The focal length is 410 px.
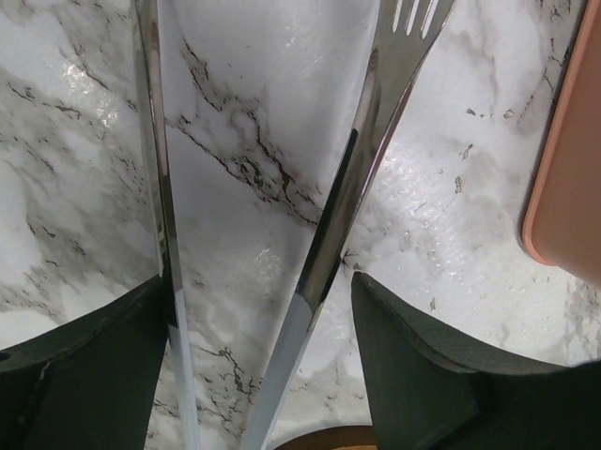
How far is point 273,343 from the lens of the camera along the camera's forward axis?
171 millimetres

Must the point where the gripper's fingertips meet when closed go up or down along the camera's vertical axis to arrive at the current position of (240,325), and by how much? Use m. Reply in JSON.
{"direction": "down", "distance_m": 0.020}

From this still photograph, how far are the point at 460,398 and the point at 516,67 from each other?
0.116 metres

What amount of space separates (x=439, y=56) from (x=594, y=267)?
0.085 meters

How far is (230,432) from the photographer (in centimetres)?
19.1

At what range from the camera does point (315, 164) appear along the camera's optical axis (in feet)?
0.455

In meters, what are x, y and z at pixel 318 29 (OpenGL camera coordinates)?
(0.005, 0.058, -0.120)

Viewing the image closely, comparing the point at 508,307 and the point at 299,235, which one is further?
the point at 508,307

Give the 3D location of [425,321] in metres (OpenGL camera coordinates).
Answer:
(0.030, -0.023, -0.099)

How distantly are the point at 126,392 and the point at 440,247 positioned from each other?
122mm

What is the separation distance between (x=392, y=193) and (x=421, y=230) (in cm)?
2.0

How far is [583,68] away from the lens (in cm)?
13.3

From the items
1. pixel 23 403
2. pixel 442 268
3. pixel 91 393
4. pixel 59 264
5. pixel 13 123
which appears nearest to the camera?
pixel 23 403

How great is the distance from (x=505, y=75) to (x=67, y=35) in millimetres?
134

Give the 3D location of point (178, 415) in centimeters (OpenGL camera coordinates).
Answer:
(-5.5, -8.7, -18.1)

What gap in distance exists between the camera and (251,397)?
18.3 cm

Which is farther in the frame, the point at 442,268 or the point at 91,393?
the point at 442,268

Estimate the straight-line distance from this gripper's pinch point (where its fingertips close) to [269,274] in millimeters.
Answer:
7

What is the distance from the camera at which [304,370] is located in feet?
0.592

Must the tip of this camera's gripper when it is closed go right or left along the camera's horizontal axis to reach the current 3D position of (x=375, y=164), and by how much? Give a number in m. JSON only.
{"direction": "right", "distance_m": 0.040}

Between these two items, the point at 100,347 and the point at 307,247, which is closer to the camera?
the point at 100,347

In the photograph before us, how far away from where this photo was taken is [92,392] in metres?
0.081

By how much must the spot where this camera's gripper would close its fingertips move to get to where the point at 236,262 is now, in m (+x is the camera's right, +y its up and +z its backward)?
(-0.010, 0.007, -0.002)

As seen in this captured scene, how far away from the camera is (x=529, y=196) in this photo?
0.519 feet

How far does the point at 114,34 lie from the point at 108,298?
0.092 m

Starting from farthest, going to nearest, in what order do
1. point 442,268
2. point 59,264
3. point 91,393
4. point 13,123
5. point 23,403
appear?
point 442,268 → point 59,264 → point 13,123 → point 91,393 → point 23,403

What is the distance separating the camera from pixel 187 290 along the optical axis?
0.152m
